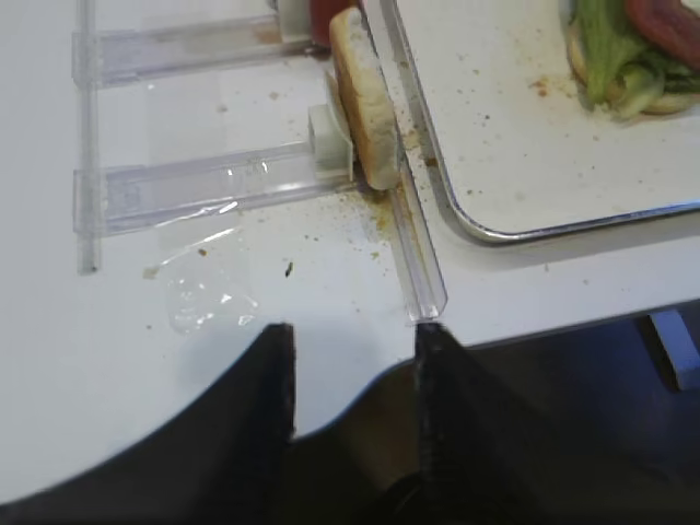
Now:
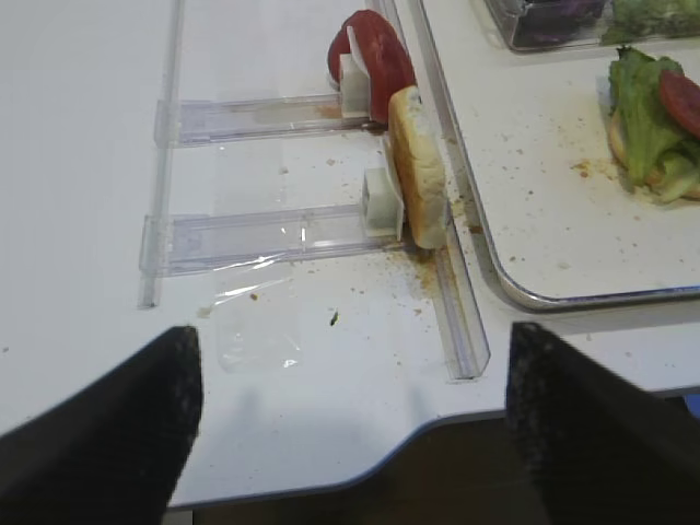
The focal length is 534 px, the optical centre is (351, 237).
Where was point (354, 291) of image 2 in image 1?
[308, 238]
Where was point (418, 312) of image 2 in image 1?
[375, 255]
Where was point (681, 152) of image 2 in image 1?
[642, 64]
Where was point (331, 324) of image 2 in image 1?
[286, 275]
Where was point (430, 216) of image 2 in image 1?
[380, 157]
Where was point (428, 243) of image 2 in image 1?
[380, 184]
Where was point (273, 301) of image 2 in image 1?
[223, 255]
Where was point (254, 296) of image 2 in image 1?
[203, 252]
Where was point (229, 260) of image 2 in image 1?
[171, 214]
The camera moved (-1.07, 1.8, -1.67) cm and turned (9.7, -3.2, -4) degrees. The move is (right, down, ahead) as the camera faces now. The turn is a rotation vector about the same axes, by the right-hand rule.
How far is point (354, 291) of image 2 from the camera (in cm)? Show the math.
Match in image 1: (308, 238)
Lens distortion: small
Corrected for the turn = (308, 238) rotated by (-9.7, 3.2, 4) degrees = (334, 327)
Disparity in y = 327 − 291 = 36 px
Pixels from centre = 327 − 237 = 90 px
Depth = (focal length × move down − pixels from centre × move ahead) / disparity = (534 × 1.8 − 90 × (-1.67)) / 36 = (961.2 − (-150.3)) / 36 = 1111.5 / 36 = 30.9 cm
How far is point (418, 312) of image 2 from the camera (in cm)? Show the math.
Match in image 1: (375, 255)
Lens distortion: small
Corrected for the turn = (375, 255) rotated by (-9.7, 3.2, 4) degrees = (401, 350)
Disparity in y = 350 − 312 = 38 px
Pixels from centre = 350 − 237 = 113 px
Depth = (focal length × move down − pixels from centre × move ahead) / disparity = (534 × 1.8 − 113 × (-1.67)) / 38 = (961.2 − (-188.71)) / 38 = 1149.91 / 38 = 30.3 cm
